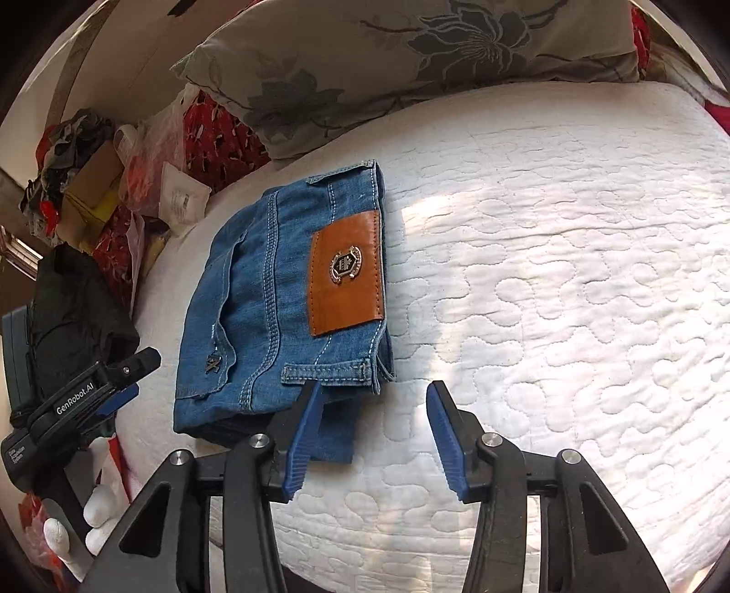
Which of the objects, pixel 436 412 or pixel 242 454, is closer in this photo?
pixel 242 454

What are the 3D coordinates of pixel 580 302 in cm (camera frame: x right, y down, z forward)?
(12.5, -0.6, 13.5)

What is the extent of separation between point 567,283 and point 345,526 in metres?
0.213

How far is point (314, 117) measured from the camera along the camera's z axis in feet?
1.104

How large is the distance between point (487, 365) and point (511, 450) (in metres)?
0.089

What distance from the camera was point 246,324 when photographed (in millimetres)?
195

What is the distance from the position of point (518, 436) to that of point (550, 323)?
6.7 centimetres

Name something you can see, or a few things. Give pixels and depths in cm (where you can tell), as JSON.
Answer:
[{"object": "folded blue denim pants", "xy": [274, 292], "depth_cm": 19.0}, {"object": "white quilted bed cover", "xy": [570, 273], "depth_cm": 14.3}, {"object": "grey floral pillow", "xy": [411, 59]}]

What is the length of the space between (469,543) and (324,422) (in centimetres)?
11.8

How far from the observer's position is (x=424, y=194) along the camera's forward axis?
214 millimetres

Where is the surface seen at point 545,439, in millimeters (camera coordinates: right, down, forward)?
(95, 69, 120)

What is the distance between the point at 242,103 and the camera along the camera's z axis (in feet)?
0.960

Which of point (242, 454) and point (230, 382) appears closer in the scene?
point (242, 454)

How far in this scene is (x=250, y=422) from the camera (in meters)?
0.170

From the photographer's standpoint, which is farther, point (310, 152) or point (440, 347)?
point (310, 152)

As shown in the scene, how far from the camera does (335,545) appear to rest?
0.146 m

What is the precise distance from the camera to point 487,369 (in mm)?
150

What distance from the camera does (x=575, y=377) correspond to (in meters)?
0.124
